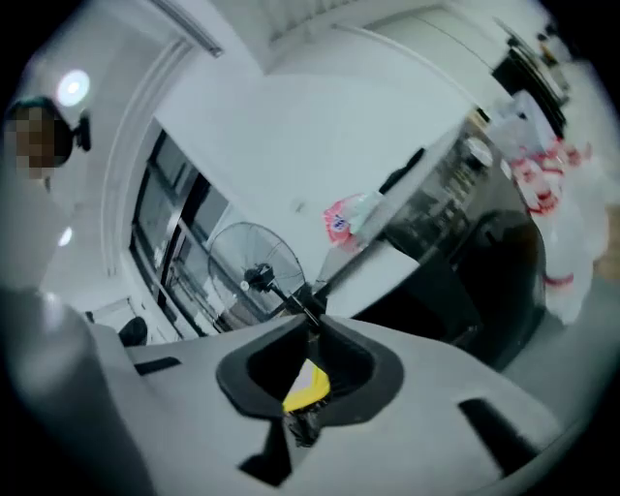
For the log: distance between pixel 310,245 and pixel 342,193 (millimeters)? 475 mm
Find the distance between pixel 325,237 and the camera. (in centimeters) 112.8 cm
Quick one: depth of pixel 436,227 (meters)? 0.238 m
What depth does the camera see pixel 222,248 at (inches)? 64.9 in
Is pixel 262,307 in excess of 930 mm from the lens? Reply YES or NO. YES
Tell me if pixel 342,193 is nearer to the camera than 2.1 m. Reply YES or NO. YES
